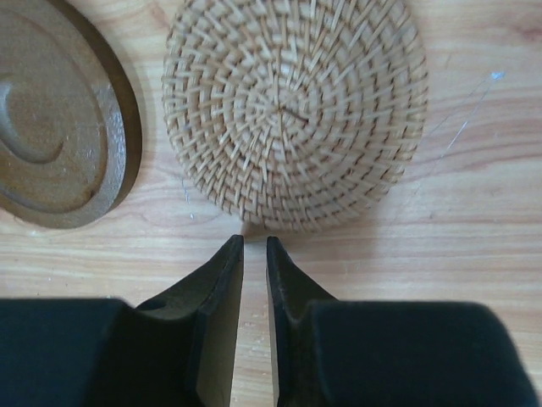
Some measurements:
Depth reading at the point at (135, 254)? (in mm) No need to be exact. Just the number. 175
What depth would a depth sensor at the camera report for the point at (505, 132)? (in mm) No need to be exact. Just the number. 110
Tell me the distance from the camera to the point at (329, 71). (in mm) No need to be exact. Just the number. 115
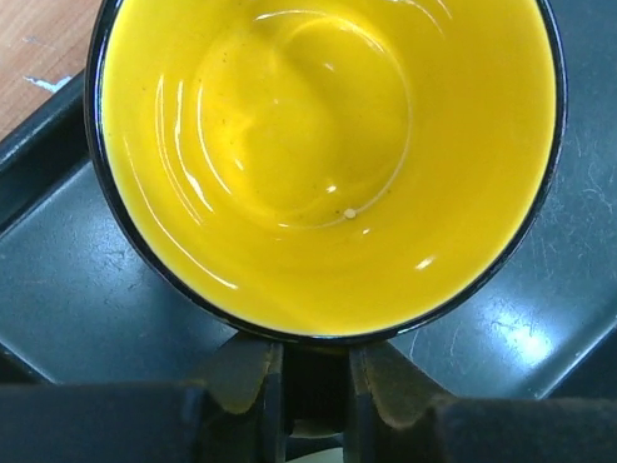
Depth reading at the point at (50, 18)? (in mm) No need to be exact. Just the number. 153
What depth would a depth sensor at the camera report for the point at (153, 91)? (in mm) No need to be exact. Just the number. 101
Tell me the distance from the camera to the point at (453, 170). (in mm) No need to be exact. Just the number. 111
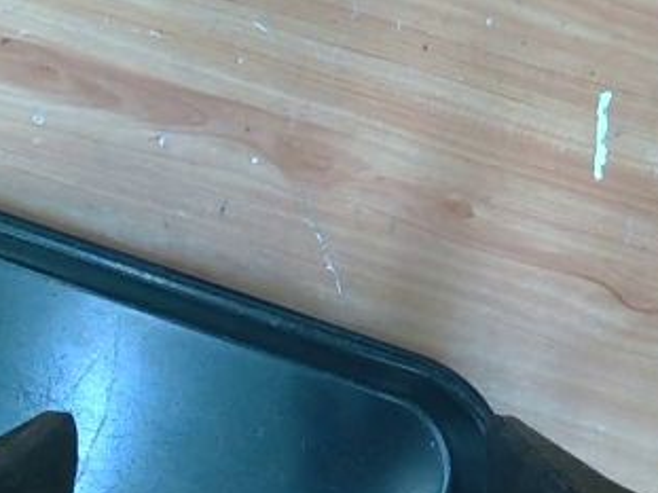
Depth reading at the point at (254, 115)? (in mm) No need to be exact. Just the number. 256
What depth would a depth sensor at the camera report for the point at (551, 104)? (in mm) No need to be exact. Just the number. 253
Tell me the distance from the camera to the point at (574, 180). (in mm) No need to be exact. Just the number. 251
